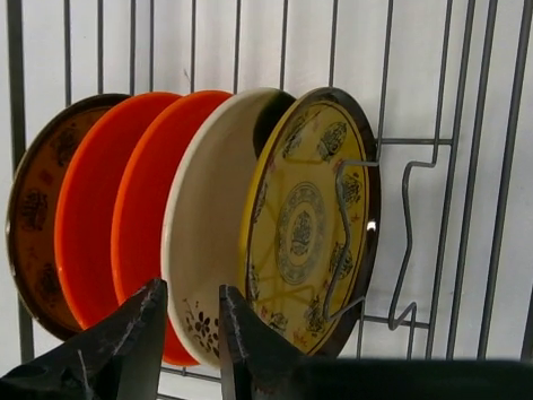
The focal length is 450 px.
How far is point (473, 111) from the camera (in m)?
0.260
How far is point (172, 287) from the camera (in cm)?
19.0
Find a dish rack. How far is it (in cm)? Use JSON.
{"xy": [419, 325], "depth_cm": 28.6}
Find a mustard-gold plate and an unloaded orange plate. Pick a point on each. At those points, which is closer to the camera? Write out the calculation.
Mustard-gold plate: pixel (291, 229), depth ≈ 22.3 cm
Unloaded orange plate: pixel (146, 182), depth ≈ 19.7 cm
Comparison: 19.7 < 22.3
Closer to the camera: unloaded orange plate
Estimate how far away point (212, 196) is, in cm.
20.0
